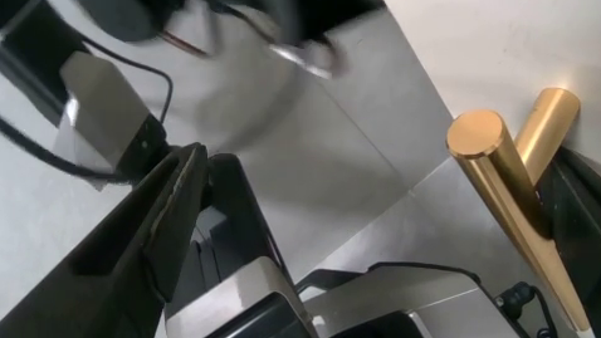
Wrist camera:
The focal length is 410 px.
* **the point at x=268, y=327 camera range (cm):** 42.7
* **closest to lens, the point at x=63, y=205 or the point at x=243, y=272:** point at x=243, y=272
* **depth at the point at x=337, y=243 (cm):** 99.2
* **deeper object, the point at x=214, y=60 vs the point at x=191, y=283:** point at x=214, y=60
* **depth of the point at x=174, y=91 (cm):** 67.3
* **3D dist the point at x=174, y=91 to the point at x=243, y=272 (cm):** 34.8
